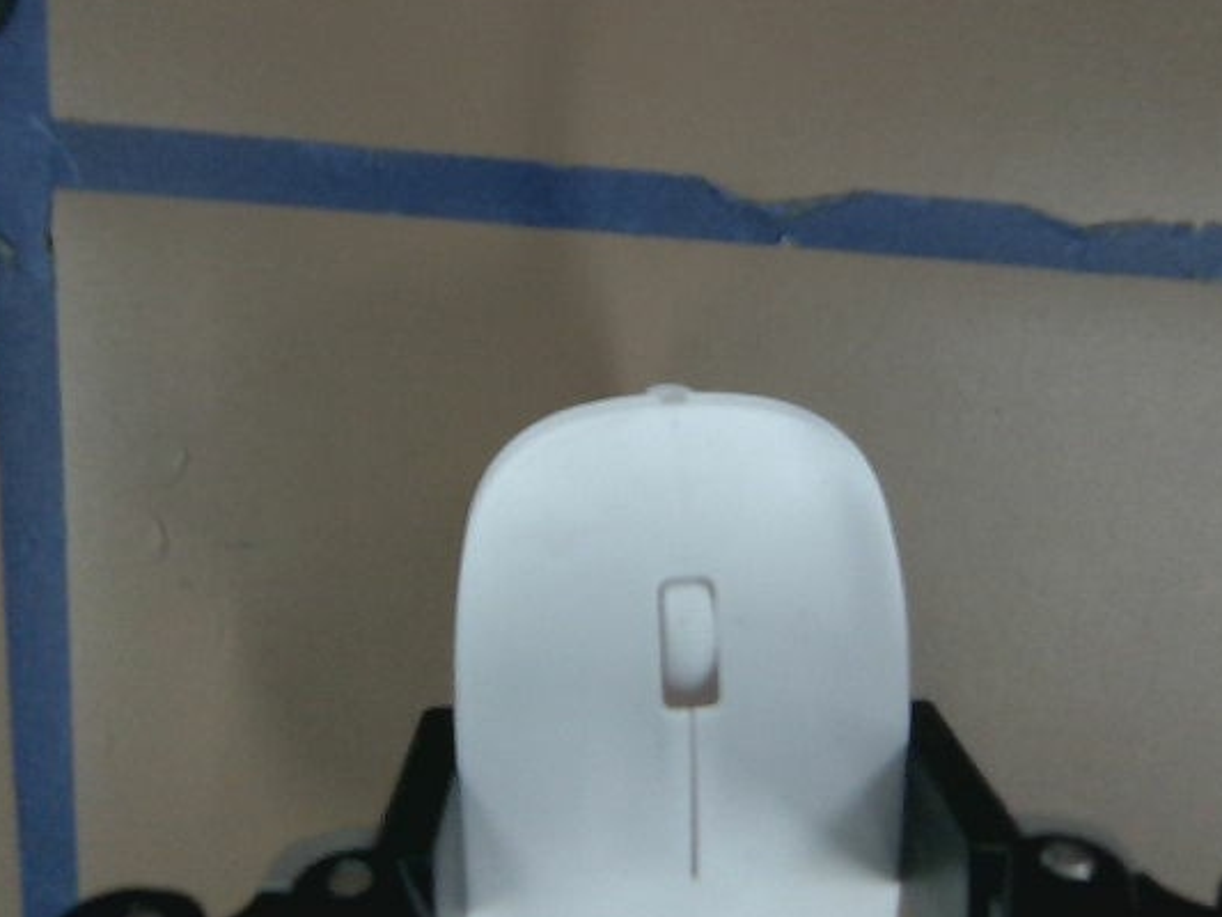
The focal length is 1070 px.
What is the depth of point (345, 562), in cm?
17.9
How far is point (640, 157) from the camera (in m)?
0.17
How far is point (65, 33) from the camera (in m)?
0.15
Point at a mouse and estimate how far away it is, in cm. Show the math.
Pixel: (679, 624)
Edge pixels: (455, 654), (906, 654)
Apparent size = 906 - 455 = 451 px
Physical size ~ 5.8 cm
Depth = focal length * physical size / apparent size = 1070 * 5.8 / 451 = 13.8 cm
